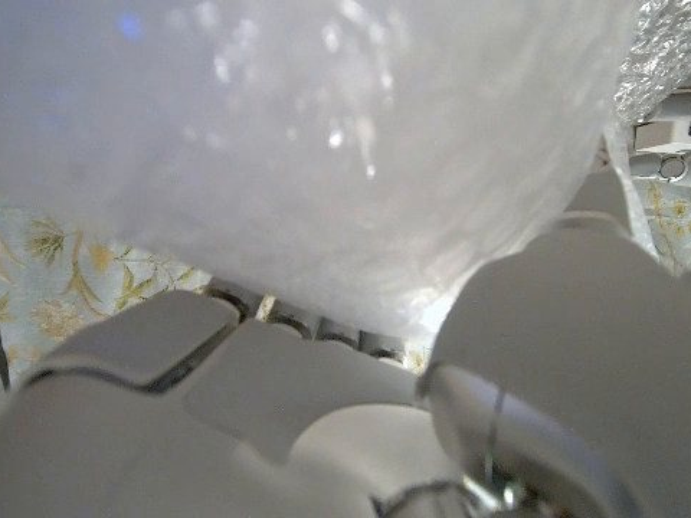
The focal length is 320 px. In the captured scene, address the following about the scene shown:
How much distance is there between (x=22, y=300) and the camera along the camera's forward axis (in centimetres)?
55.5

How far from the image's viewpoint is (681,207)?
59.5 centimetres

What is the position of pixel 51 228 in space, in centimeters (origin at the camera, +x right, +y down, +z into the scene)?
(-47.7, -4.5, 54.5)

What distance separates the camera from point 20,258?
54.7 cm

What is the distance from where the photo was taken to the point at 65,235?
0.548 m

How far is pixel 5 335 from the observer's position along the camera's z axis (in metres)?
0.560

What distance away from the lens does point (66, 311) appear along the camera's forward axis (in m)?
0.563

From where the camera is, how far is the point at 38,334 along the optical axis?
22.22 inches

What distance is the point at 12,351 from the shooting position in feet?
1.852

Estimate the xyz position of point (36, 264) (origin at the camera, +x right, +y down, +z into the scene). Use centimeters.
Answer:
(-50.6, 0.9, 55.0)

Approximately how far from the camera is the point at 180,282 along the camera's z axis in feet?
1.872
